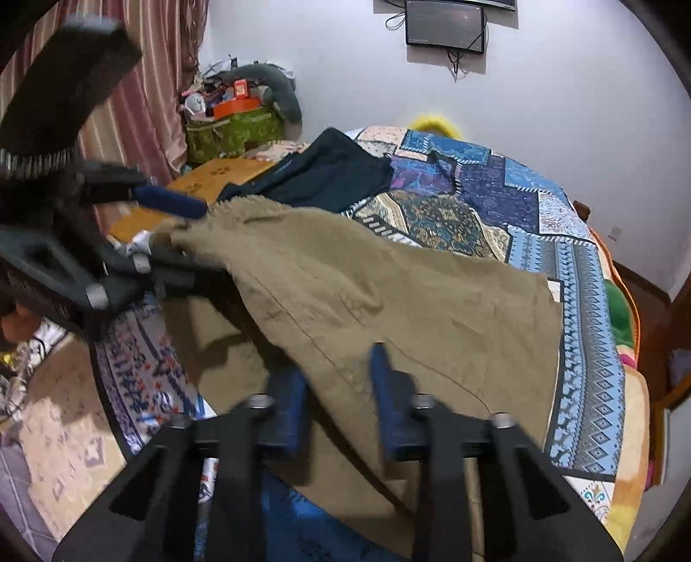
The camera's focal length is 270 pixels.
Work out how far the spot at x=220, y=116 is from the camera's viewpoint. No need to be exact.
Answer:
123 centimetres, roughly.
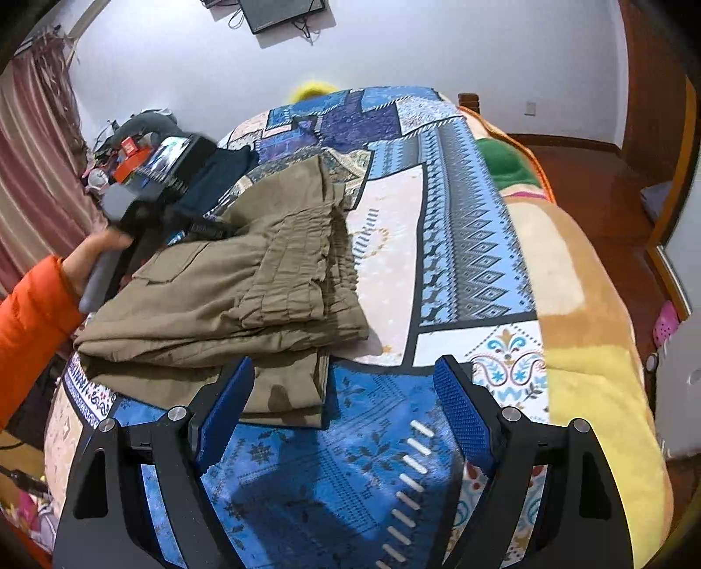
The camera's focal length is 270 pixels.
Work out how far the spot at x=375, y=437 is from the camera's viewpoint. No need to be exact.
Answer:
13 centimetres, roughly.
